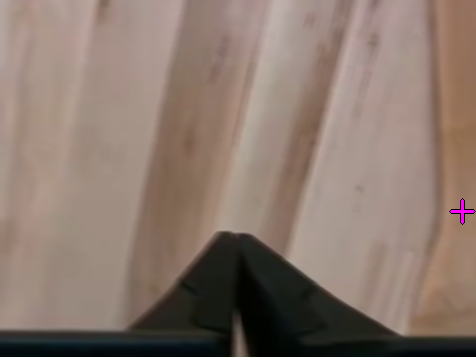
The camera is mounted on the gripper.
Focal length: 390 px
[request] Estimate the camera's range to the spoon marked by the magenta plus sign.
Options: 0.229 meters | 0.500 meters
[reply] 0.229 meters
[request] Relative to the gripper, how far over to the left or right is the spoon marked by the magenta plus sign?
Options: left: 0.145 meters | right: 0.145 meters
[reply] right: 0.145 meters
